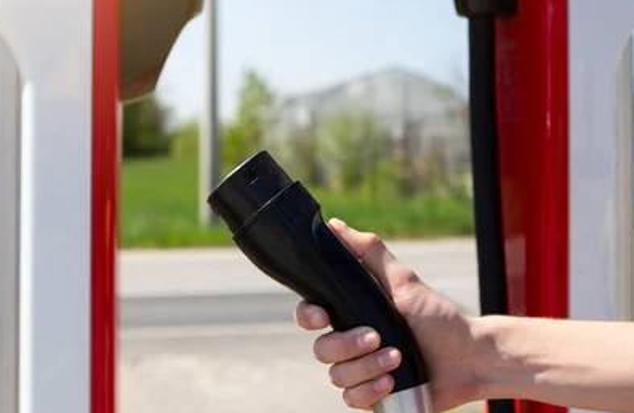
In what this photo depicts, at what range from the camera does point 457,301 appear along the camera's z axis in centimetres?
741

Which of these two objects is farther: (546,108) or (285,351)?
(285,351)

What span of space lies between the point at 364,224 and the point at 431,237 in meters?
0.95

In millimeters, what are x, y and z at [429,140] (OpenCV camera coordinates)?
(1469, -867, 13049)

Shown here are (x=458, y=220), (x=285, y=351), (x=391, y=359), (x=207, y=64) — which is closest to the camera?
(x=391, y=359)

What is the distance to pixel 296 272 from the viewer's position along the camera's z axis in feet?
2.46

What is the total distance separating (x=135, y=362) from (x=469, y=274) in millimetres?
4132

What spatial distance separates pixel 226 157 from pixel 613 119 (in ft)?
38.9

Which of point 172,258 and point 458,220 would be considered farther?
point 458,220

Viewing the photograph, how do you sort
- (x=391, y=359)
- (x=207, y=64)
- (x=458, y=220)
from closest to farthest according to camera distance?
1. (x=391, y=359)
2. (x=207, y=64)
3. (x=458, y=220)

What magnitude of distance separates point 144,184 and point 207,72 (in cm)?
595

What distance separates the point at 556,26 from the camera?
0.88 metres

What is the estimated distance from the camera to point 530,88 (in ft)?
3.09

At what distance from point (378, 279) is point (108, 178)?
0.24m

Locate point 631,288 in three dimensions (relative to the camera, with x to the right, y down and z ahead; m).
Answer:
(0.29, 0.08, 0.92)

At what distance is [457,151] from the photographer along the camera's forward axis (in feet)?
42.9

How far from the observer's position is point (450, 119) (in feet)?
42.9

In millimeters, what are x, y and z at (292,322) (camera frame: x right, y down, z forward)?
(-169, 788, 6739)

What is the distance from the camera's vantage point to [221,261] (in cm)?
933

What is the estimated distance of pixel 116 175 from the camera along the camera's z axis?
0.83m

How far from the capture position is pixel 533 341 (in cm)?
82

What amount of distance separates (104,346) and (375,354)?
0.22 meters

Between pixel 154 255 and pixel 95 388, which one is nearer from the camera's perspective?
pixel 95 388
